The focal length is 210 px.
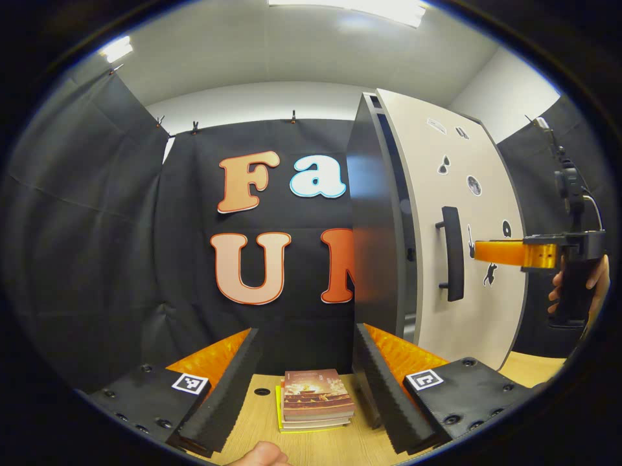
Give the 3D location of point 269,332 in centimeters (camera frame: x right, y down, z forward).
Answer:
(-15.4, 43.1, 68.9)

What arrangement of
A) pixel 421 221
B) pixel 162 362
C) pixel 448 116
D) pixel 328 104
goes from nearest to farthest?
pixel 421 221
pixel 448 116
pixel 162 362
pixel 328 104

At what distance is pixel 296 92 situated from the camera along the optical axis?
160.1 centimetres

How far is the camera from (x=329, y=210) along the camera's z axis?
2.496ft

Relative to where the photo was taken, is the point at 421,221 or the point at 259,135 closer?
the point at 421,221

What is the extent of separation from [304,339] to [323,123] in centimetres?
109.0

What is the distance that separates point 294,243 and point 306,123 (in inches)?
26.39

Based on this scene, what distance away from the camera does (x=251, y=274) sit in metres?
0.721

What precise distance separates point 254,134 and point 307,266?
0.733 meters

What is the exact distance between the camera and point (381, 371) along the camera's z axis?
0.079 meters

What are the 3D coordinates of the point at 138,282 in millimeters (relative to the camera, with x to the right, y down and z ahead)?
(-640, 210, 551)

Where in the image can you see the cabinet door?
(461, 233)

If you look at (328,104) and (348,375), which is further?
(328,104)

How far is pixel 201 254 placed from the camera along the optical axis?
745 millimetres

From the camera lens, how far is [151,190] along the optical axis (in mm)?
688

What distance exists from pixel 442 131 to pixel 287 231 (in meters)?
0.614

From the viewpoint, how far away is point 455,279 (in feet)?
0.839

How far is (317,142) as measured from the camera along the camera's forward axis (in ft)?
2.805
